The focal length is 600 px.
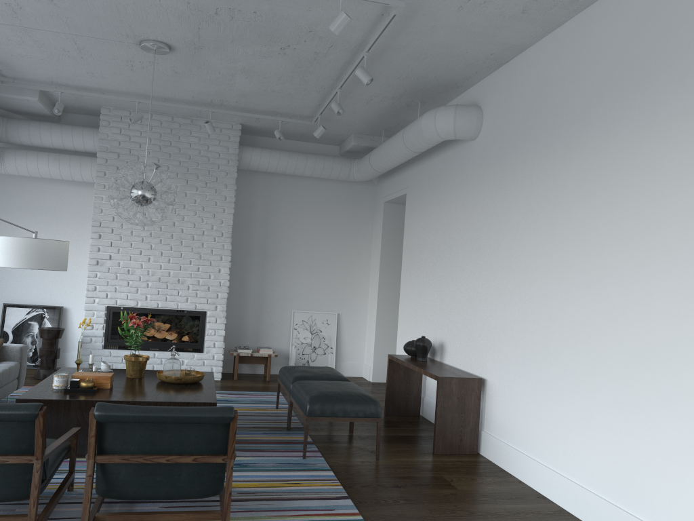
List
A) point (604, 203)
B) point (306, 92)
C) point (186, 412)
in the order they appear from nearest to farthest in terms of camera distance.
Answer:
point (186, 412) < point (604, 203) < point (306, 92)

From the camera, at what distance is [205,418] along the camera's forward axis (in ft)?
9.10

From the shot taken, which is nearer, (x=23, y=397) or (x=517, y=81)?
(x=23, y=397)

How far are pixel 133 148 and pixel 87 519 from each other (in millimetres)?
5433

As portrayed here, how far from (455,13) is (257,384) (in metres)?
4.87

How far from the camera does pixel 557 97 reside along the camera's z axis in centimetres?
421

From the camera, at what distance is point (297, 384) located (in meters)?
5.05

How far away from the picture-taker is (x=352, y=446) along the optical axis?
4.88 meters

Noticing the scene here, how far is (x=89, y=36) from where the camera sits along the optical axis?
16.5 ft

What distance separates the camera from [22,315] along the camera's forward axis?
7.42m

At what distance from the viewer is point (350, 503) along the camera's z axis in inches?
141

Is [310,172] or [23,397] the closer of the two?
[23,397]

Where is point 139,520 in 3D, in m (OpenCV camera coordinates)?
(-1.01, 1.26, 2.92)

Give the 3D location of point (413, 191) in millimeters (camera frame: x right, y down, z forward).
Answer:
(779, -803, 7013)

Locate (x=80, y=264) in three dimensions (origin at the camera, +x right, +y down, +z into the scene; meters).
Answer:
(-3.39, 0.06, 7.66)

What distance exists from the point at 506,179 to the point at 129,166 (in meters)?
3.08

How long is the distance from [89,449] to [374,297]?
5.78m

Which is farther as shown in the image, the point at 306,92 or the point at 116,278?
the point at 116,278

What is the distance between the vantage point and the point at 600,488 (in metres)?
3.47

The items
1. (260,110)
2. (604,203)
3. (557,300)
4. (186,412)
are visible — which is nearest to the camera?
(186,412)

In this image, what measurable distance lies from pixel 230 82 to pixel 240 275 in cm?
292

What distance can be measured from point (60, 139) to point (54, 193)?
30.6 inches

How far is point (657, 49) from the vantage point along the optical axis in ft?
10.8
